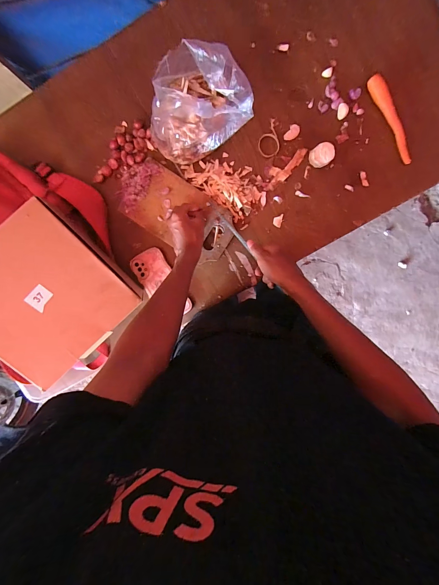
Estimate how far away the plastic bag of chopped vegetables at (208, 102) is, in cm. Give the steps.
Edge pixels: (191, 39), (191, 163)
Real span ≈ 22.1 cm
Apparent span = 163 - 39 = 124 px
Focal length ≈ 270 px
Depth = focal length · real span / apparent span = 270 · 22.1 / 124 = 48.1 cm
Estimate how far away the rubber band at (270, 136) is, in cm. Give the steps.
Edge pixels: (270, 120), (277, 154)
Real span ≈ 7.5 cm
Apparent span = √((277 - 270)² + (154 - 120)²) = 35 px
Depth = focal length · real span / apparent span = 270 · 7.5 / 35 = 57.9 cm
